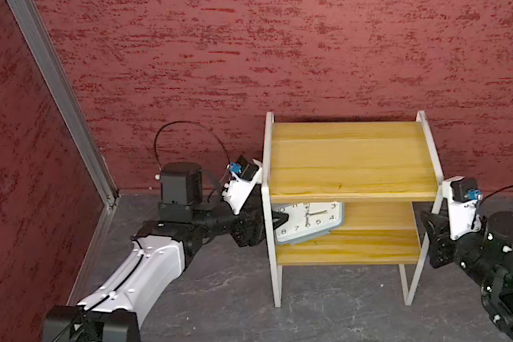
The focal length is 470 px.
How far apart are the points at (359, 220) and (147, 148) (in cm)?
58.2
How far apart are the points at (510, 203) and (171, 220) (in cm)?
88.3
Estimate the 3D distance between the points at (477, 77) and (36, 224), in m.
0.963
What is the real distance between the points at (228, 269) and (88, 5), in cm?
59.1
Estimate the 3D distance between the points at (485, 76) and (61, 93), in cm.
90.9
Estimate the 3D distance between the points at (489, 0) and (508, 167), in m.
0.452
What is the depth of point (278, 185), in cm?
78.4
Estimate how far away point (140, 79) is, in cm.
101.5
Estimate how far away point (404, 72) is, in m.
0.993
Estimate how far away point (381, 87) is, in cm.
102.1
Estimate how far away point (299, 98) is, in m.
1.048
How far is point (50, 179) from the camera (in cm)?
100.3
